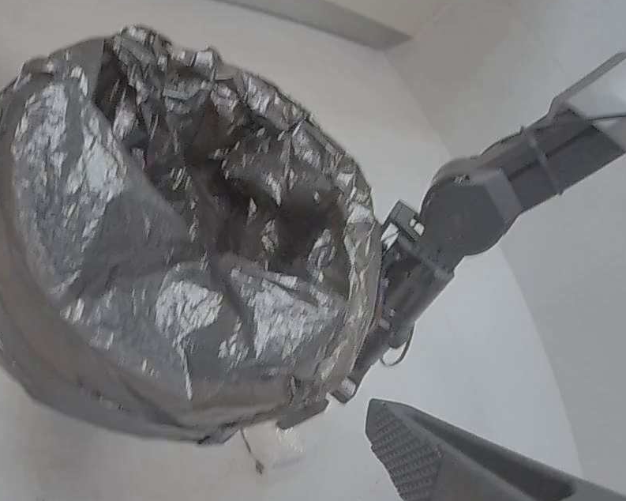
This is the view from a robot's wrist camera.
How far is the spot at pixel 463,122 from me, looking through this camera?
1.209 m, roughly.
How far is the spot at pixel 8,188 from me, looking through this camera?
0.127 m, roughly.
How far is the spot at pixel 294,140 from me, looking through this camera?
0.285 m, roughly.
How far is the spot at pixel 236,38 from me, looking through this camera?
0.783 m, roughly.
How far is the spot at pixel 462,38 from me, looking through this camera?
1.149 m, roughly.
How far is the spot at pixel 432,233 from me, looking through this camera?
0.290 m, roughly.
